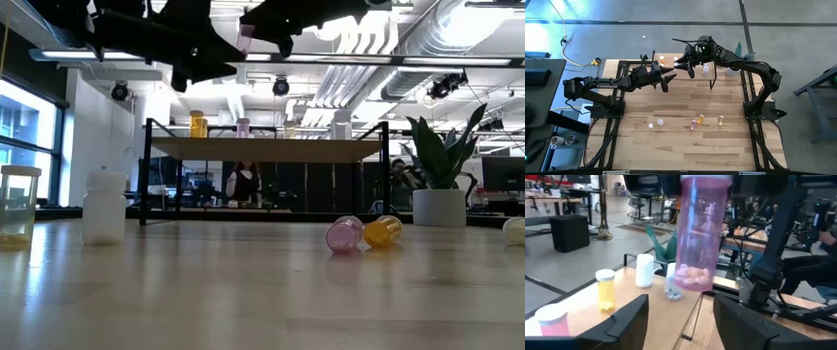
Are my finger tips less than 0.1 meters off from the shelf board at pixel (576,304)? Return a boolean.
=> False
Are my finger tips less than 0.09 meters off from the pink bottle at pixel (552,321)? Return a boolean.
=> False
